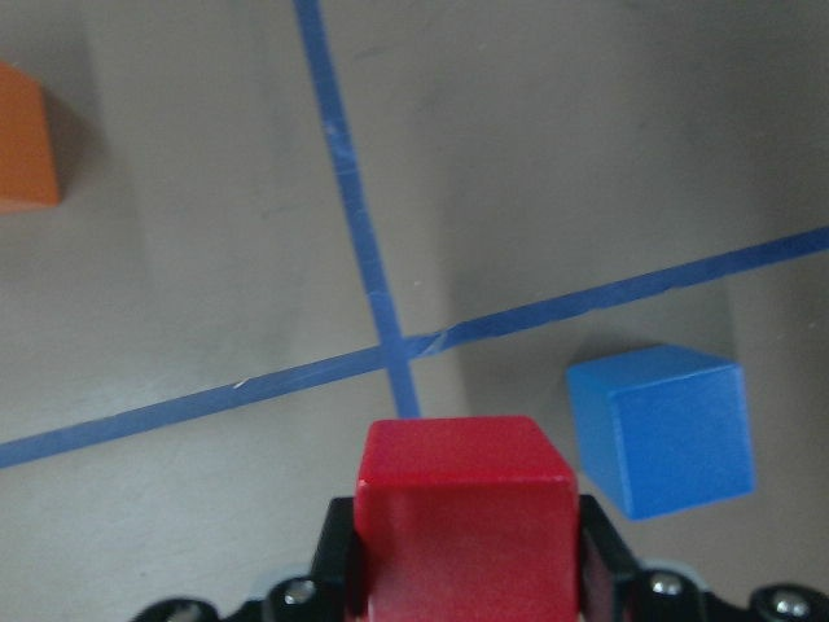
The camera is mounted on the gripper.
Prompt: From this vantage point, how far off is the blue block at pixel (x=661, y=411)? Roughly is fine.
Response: 8 inches

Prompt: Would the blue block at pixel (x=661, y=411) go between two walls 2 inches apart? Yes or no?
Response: no

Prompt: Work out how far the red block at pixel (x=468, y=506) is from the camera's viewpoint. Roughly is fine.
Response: 5 inches

